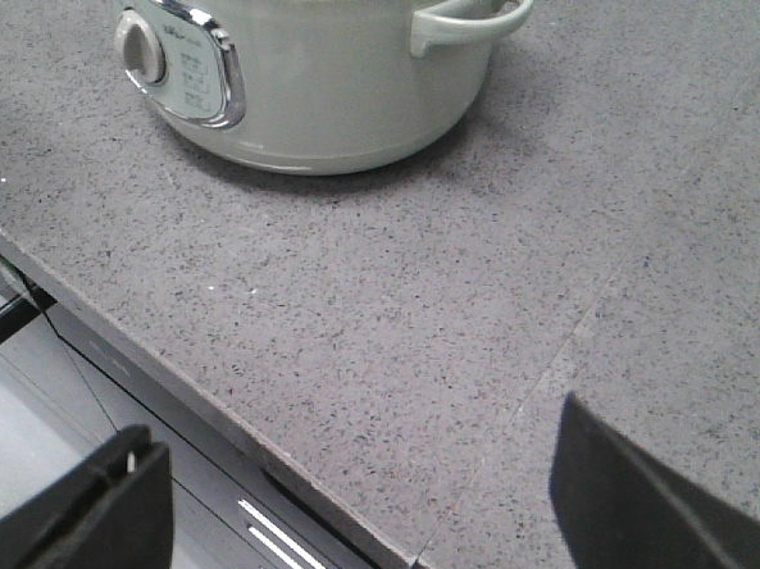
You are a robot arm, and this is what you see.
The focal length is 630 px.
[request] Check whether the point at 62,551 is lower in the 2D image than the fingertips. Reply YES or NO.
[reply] YES
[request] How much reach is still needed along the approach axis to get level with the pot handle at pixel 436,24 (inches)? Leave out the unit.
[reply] 9.5
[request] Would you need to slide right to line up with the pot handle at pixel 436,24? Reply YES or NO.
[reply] YES
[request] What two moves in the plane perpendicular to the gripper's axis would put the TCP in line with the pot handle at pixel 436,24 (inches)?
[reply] right: 1.6, then up: 3.3
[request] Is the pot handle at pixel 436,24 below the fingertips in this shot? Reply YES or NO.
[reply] NO
